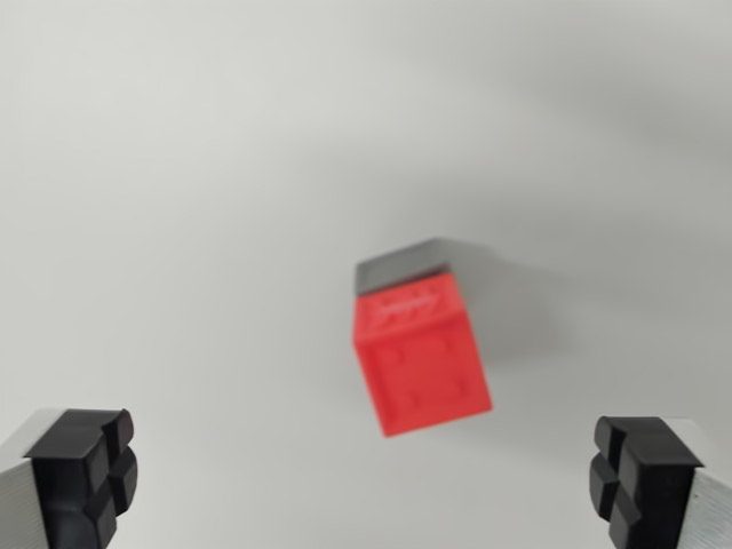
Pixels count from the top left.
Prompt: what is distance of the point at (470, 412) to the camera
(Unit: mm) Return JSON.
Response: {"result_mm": 274}

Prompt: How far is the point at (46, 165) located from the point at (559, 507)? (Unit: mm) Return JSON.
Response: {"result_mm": 404}

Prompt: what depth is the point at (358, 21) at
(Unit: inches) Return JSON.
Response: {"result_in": 13}

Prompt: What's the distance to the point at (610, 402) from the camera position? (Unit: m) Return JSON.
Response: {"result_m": 0.39}

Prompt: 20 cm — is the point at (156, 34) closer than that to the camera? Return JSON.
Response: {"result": false}

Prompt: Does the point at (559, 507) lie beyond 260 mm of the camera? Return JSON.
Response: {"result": true}

